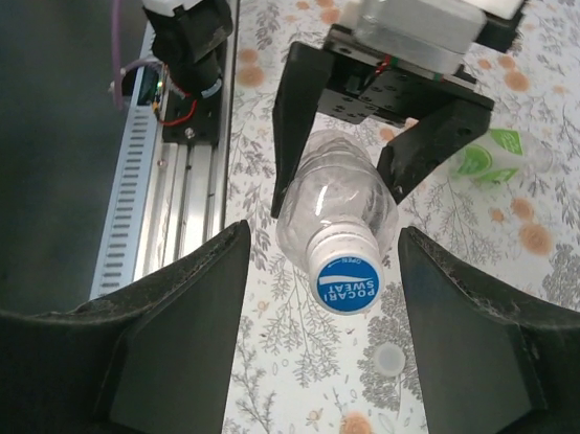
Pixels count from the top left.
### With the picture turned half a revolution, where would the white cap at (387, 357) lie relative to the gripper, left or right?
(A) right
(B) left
B

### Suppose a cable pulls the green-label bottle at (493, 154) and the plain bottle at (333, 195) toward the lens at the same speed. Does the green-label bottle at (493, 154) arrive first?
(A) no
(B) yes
A

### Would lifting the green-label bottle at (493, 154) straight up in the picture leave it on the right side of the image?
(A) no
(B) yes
B

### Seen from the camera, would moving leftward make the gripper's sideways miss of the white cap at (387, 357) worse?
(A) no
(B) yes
B

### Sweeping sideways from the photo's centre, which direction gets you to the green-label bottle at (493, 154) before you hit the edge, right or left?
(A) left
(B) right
B

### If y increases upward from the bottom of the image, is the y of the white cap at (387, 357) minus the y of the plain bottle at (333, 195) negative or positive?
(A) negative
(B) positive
A

